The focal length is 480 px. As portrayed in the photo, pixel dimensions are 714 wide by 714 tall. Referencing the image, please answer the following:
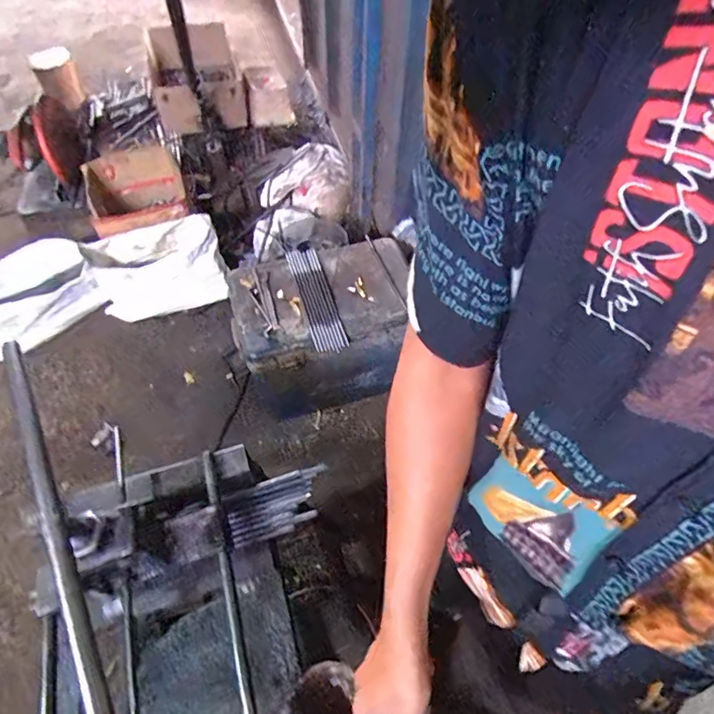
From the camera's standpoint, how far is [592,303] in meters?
0.214

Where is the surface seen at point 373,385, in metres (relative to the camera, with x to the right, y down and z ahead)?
(0.050, 0.086, 1.430)

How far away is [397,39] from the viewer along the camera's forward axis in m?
1.280

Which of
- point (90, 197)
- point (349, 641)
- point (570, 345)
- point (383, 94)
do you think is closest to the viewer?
point (570, 345)

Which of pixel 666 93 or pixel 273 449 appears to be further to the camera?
pixel 273 449

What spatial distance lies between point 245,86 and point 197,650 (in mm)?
2193

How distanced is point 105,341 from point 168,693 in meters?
1.161

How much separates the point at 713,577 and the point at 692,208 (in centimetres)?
19.1

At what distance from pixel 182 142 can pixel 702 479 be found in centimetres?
220.3

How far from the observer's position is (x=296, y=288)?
1.299 m

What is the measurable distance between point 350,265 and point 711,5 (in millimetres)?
1237

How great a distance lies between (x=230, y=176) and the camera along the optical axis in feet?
6.967

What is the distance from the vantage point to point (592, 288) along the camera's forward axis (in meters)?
0.210

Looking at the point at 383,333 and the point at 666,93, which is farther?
the point at 383,333

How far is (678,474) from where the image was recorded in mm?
237

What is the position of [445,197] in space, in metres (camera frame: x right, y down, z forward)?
(0.050, -0.090, 0.271)

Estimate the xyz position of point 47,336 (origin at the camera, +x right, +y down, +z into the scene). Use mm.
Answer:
(-1083, -72, 1691)

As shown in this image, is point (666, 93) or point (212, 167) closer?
point (666, 93)

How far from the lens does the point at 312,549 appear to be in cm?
69.1

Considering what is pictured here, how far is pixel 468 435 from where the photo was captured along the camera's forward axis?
413 millimetres

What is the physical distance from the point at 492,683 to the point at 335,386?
0.831m

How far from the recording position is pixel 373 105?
141.0 centimetres

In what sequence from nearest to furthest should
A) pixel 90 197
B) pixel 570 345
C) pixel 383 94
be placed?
pixel 570 345
pixel 383 94
pixel 90 197
